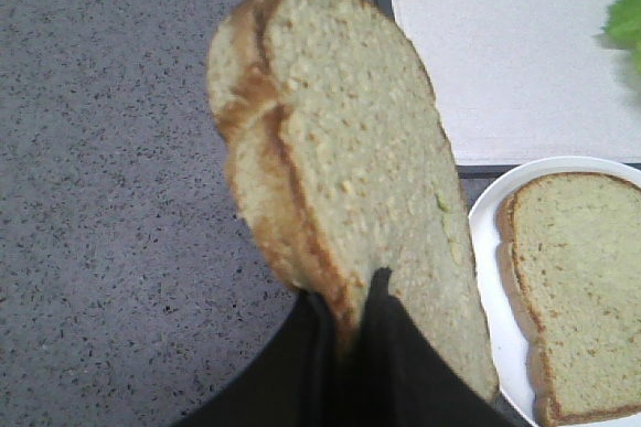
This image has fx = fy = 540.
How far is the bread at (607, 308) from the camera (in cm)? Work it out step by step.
Real size ≈ 13.2 cm
Edges: (577, 174), (632, 413)
Apparent size = √((632 − 577)² + (413 − 174)²) = 245 px
Depth = focal length × real size ÷ apparent size = 540 × 13.2 ÷ 245 = 29.1 cm
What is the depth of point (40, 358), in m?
0.259
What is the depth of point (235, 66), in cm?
11.2
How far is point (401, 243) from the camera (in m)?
0.138
